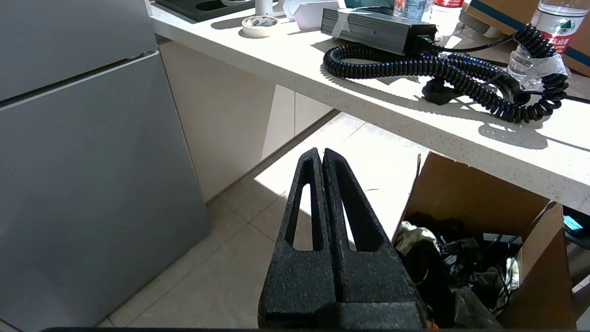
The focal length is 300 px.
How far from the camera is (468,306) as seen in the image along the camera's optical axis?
881 millimetres

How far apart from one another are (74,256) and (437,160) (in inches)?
43.07

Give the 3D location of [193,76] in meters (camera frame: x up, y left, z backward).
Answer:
(0.271, 0.308, -0.921)

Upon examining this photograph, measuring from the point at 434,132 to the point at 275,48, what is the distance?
34.7 cm

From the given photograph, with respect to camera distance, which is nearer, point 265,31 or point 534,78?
point 534,78

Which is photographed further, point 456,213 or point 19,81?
point 456,213

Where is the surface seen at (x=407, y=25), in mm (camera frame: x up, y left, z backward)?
(225, -179, -487)

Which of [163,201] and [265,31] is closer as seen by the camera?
[265,31]

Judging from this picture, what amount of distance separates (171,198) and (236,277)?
0.37 metres

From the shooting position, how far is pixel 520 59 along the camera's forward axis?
48.3 cm

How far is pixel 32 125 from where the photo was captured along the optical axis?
0.60 meters

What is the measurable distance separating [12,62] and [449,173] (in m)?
1.12

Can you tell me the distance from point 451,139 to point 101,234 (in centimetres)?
87.0

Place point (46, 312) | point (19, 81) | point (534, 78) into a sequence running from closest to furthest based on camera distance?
point (534, 78)
point (19, 81)
point (46, 312)

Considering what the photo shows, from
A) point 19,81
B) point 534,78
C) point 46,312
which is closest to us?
point 534,78

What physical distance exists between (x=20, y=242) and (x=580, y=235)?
1.47 metres

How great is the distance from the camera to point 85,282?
33.45 inches

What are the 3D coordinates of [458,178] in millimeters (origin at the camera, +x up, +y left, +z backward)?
(-39, -533, -991)

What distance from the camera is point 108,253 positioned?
864 mm

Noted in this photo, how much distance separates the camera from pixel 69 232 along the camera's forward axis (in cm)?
74.9

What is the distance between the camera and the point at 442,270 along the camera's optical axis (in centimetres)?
96.5

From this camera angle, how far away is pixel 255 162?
135.3 centimetres

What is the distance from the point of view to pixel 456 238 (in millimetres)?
1025
